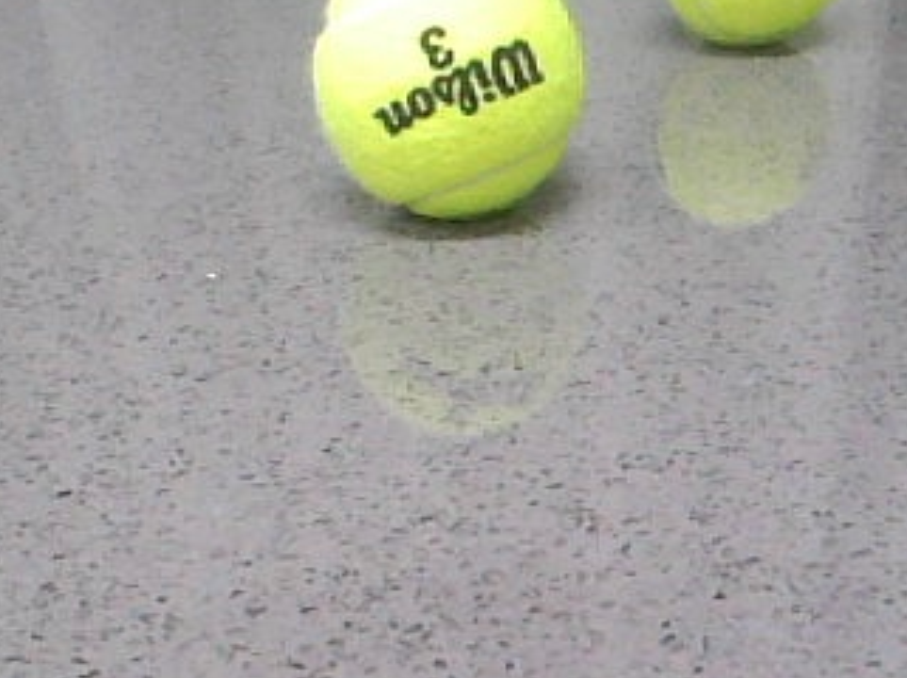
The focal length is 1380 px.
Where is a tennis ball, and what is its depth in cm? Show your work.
Pixel: (450, 60)
Opposite edges: (315, 73), (583, 73)
Span in the image = 583 - 315 = 268 px
True span ~ 6.6 cm
Distance from the camera = focal length * true span / span in the image = 1380 * 6.6 / 268 = 34.0 cm
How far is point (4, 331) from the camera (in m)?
0.319
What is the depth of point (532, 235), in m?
0.356
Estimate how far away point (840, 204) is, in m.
0.368
